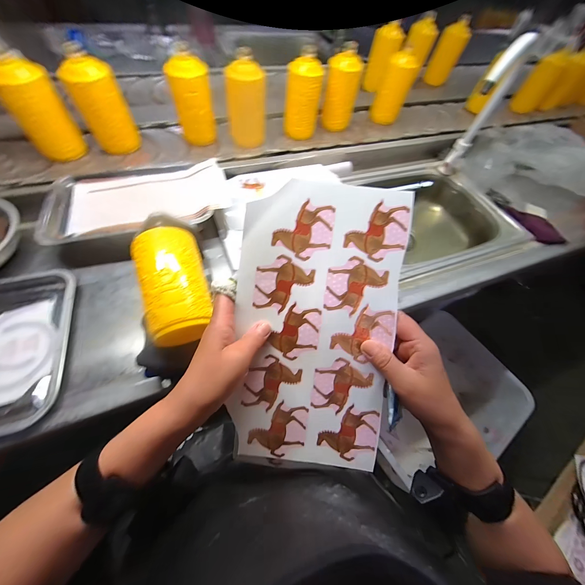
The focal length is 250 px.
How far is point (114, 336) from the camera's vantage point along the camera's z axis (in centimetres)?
42.7

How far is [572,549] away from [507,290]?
1060mm

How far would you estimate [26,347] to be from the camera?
392 mm

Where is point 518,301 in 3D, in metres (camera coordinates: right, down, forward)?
(1.155, 0.046, 1.261)

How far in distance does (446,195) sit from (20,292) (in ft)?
3.66

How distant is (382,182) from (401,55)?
0.34 metres

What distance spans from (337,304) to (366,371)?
82 mm

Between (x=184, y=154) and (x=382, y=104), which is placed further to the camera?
(x=382, y=104)

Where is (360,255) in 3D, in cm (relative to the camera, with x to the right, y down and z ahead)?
(7.5, -4.1, 27.1)

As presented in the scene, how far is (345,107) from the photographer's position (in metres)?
0.73

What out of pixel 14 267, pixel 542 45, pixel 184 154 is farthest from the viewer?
pixel 542 45

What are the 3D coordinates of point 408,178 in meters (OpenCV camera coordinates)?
(0.362, -0.355, 0.770)

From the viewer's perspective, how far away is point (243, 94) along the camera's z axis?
0.60 m

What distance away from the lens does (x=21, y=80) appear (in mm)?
480

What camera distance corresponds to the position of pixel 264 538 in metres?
0.17

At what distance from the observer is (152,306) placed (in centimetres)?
32.1

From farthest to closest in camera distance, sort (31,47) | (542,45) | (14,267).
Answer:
1. (542,45)
2. (31,47)
3. (14,267)

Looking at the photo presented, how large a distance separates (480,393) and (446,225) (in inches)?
28.24

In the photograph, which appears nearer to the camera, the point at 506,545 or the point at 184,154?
the point at 506,545

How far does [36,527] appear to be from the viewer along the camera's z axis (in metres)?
0.19

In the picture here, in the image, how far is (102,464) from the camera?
0.681 ft

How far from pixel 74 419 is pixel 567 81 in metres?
1.72

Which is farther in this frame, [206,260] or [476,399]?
[476,399]
